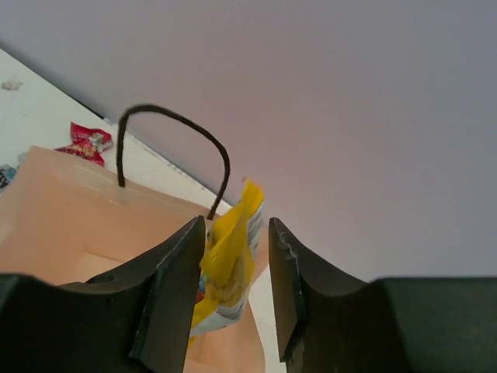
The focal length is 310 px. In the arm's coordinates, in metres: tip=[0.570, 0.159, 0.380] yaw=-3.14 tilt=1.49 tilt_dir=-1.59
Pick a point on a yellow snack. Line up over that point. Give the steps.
Yellow snack: at (226, 269)
Where the gripper would land: (235, 224)
Gap right in the picture: about -0.001 m
Gap up in the picture: about -0.019 m
Picture right, in the arm's axes = (cos(yaw), sin(yaw)) = (cos(-3.14), sin(-3.14)) = (-1.000, -0.002)
Picture up, in the arm's axes = (-sin(yaw), cos(yaw)) = (0.002, -1.000)
Move = gap right * picture right + gap up * picture up = -0.001 * (-1.000, -0.002) + (-0.019) * (0.002, -1.000) = (0.001, 0.019) m
New position = tip + move = (0.570, 0.159) + (0.001, 0.019) = (0.571, 0.178) m
Length of the move = sqrt(0.001^2 + 0.019^2) = 0.019 m
Lined up to begin with (within 0.02 m)? 0.019 < 0.02, so yes
